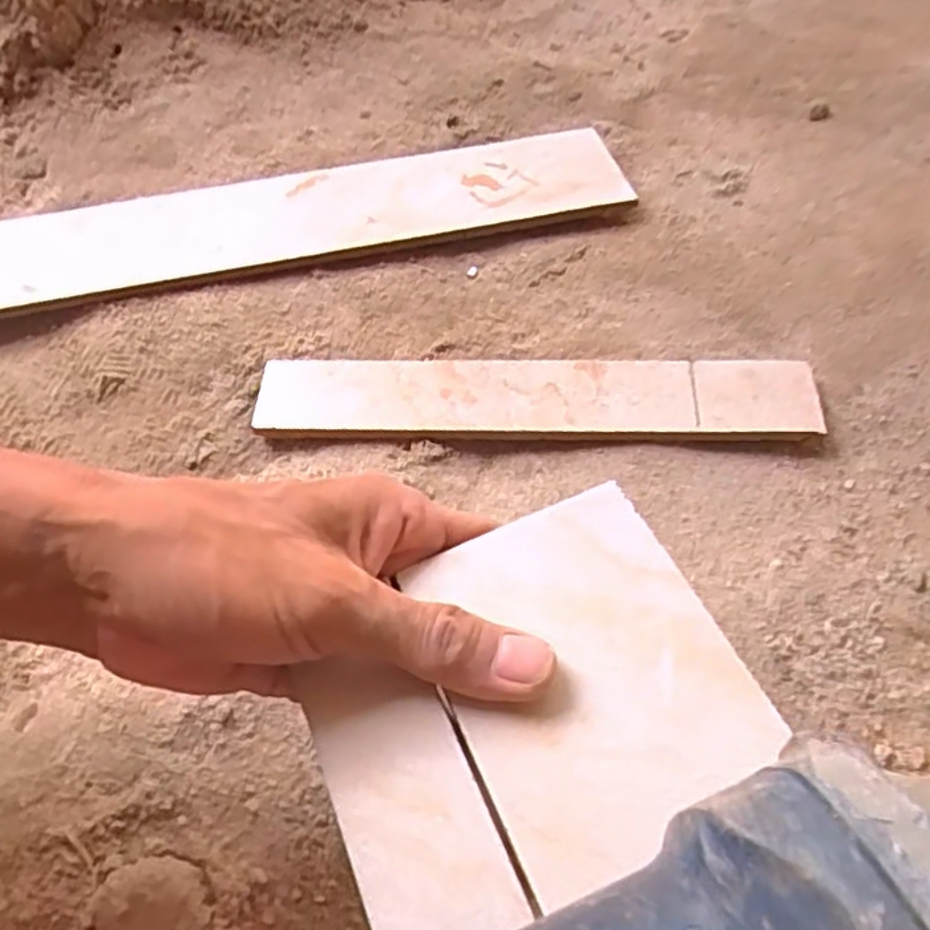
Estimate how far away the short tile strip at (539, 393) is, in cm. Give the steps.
Edges: (257, 397), (820, 397)
Actual size ≈ 28.5 cm
Size in the image = 820 − 257 = 563 px
Focal length ≈ 770 px
Distance = focal length × actual size ÷ size in the image = 770 × 28.5 ÷ 563 = 39.0 cm
